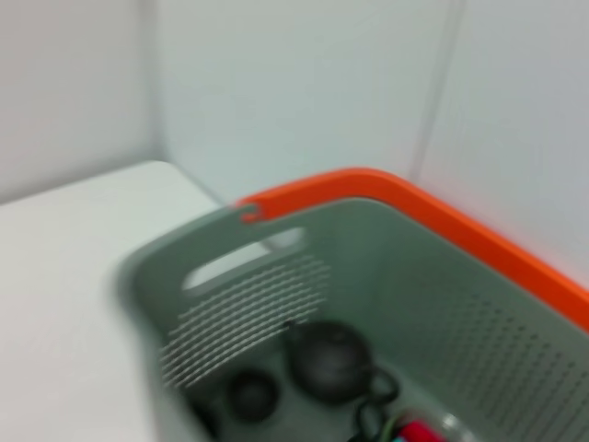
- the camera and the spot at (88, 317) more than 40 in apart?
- no
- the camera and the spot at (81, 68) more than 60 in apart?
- no
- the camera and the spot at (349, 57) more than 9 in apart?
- yes
